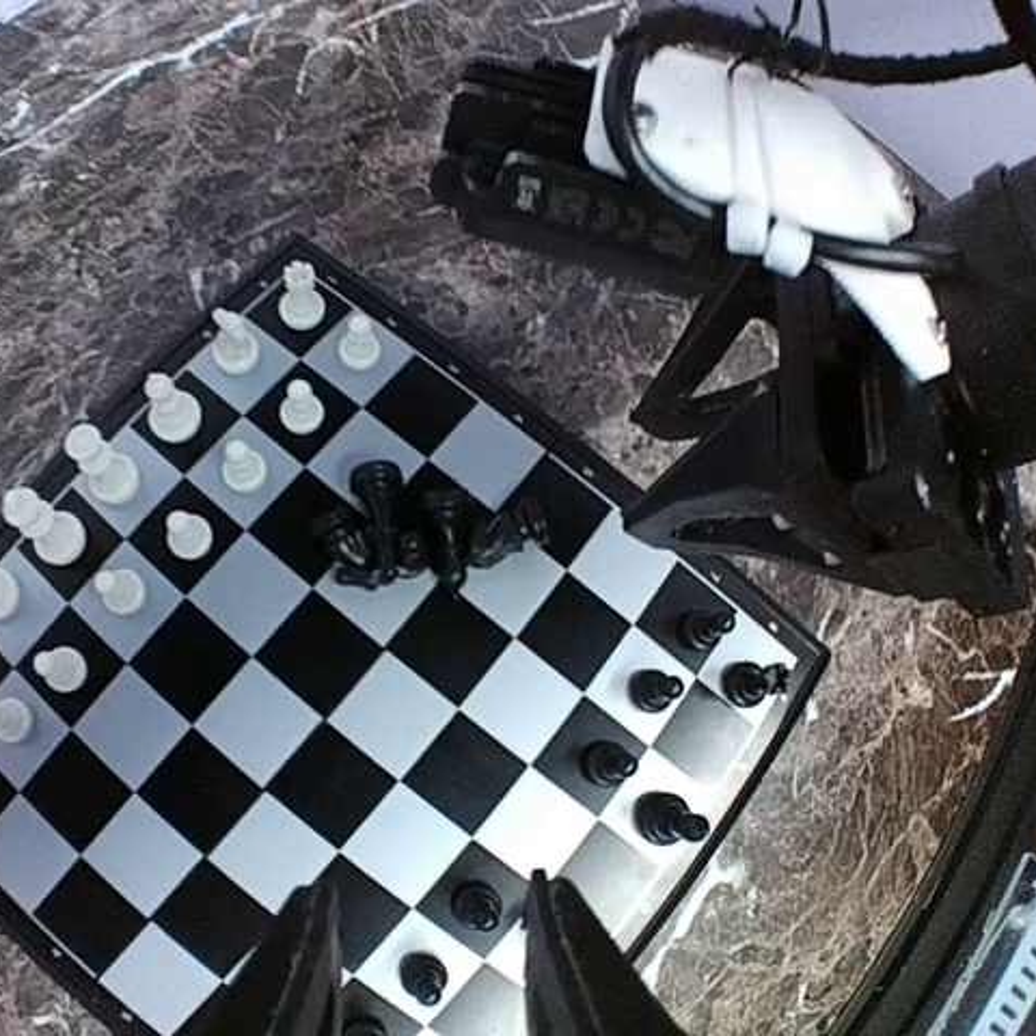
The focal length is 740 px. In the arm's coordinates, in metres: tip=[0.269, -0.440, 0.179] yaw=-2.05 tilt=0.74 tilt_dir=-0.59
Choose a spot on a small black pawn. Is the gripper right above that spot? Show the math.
Small black pawn: at (421, 970)
Going straight down, the gripper lands at: (383, 824)
Gap right in the image: about 0.012 m
Gap up in the image: about -0.051 m
Image right, in the arm's axes = (cos(yaw), sin(yaw)) = (cos(-2.05), sin(-2.05)) = (-0.461, -0.887)
Image up, in the arm's axes = (-sin(yaw), cos(yaw)) = (0.887, -0.461)
Move = gap right * image right + gap up * image up = 0.012 * (-0.461, -0.887) + (-0.051) * (0.887, -0.461) = (-0.051, 0.013) m
Target = tip + move = (0.269, -0.440) + (-0.051, 0.013) = (0.218, -0.427) m
Length of the move = sqrt((-0.051)^2 + 0.013^2) = 0.053 m
Lined up (within 0.02 m)? 0.053 >= 0.02, so no
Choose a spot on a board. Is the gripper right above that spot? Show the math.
Board: at (283, 728)
Going straight down, the gripper lands at: (383, 824)
Gap right in the image: about -0.033 m
Gap up in the image: about 0.031 m
Image right, in the arm's axes = (cos(yaw), sin(yaw)) = (cos(-2.05), sin(-2.05)) = (-0.461, -0.887)
Image up, in the arm's axes = (-sin(yaw), cos(yaw)) = (0.887, -0.461)
Move = gap right * image right + gap up * image up = -0.033 * (-0.461, -0.887) + 0.031 * (0.887, -0.461) = (0.043, 0.015) m
Target = tip + move = (0.269, -0.440) + (0.043, 0.015) = (0.312, -0.425) m
Length of the move = sqrt(0.043^2 + 0.015^2) = 0.046 m
Lined up (within 0.02 m)? 0.046 >= 0.02, so no
